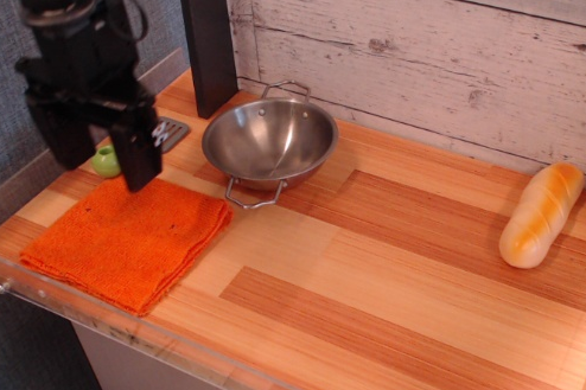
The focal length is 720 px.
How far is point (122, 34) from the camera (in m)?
0.414
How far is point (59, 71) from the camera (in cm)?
40.2
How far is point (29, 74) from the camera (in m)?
0.423
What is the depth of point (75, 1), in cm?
37.4
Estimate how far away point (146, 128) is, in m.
0.409
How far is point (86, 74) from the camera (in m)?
0.398
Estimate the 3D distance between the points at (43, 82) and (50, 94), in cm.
1.9
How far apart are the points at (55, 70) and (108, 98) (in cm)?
3.5
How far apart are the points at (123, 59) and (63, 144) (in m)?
0.072
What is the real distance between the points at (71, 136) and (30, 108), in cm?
3.1
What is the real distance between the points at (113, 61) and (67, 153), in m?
0.078
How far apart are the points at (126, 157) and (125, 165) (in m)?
0.008
